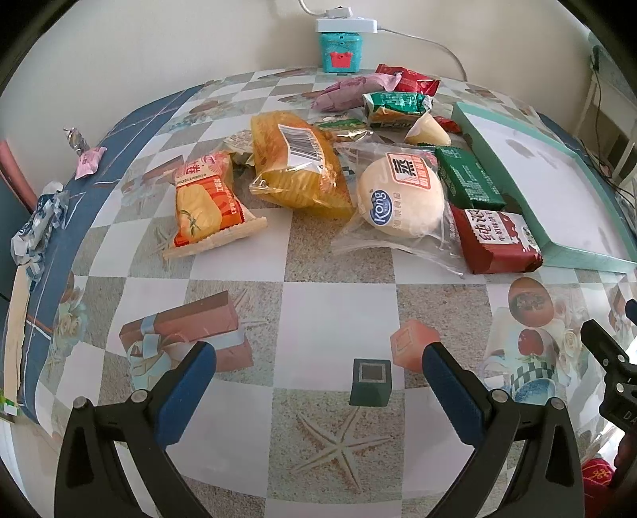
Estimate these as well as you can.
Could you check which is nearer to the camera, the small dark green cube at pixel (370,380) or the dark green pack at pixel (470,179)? The small dark green cube, by the look of it.
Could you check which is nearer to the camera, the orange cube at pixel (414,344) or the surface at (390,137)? The orange cube at pixel (414,344), by the look of it.
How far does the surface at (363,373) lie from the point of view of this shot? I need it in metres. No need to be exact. It's 0.11 metres away.
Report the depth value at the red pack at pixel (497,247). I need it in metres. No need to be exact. Maybe 0.11 metres.
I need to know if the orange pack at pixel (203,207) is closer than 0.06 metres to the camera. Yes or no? no
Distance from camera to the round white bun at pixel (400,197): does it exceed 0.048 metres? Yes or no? yes
